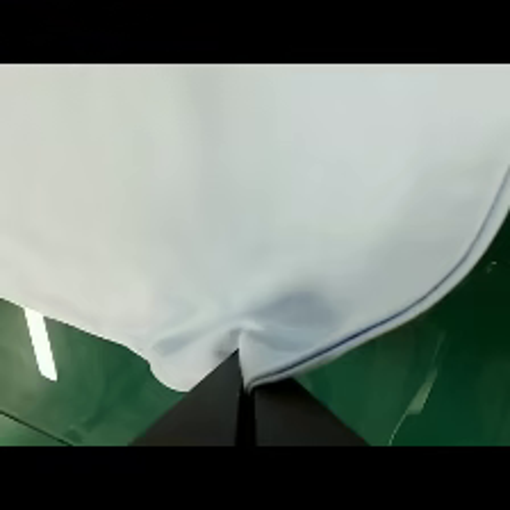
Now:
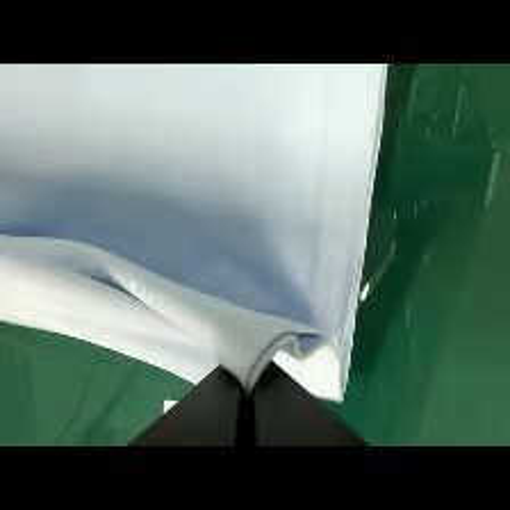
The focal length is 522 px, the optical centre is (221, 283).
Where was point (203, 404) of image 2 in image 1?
on the gripper
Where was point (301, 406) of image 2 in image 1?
on the gripper
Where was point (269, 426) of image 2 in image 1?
on the gripper
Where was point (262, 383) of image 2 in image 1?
on the gripper
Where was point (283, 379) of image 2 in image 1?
on the gripper
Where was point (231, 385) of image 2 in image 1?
on the gripper
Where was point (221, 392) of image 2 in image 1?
on the gripper
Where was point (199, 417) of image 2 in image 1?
on the gripper
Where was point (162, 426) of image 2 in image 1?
on the gripper
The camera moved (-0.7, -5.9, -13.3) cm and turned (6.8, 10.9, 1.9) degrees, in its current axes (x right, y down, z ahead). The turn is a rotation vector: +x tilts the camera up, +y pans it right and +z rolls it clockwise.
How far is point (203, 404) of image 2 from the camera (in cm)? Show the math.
In image 1: it moves with the camera, so can't triangulate
Depth by eye ≈ 12.1 cm
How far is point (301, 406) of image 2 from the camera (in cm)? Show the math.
In image 1: it moves with the camera, so can't triangulate
Depth by eye ≈ 12.0 cm
